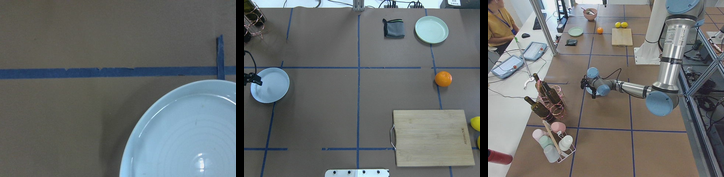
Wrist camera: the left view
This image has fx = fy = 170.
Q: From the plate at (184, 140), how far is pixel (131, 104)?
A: Just about 6.5 centimeters.
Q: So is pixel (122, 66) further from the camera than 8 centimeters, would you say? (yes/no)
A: yes
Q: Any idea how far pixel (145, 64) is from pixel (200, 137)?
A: Looks like 9.5 centimeters.
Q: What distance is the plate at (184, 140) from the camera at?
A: 17.5 centimeters, roughly.
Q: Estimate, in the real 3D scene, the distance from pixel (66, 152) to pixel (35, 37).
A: ~11.7 centimeters
